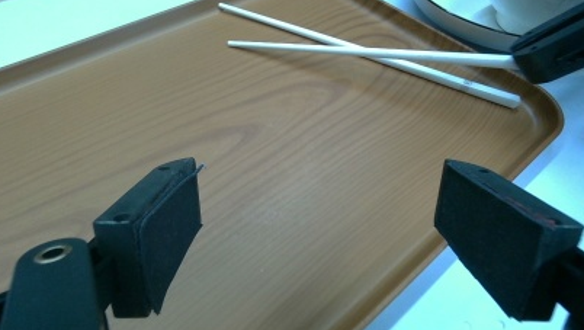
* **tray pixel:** (451,122)
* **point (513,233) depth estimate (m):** 0.071
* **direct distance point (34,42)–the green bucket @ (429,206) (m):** green bucket not visible
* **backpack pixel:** no backpack visible
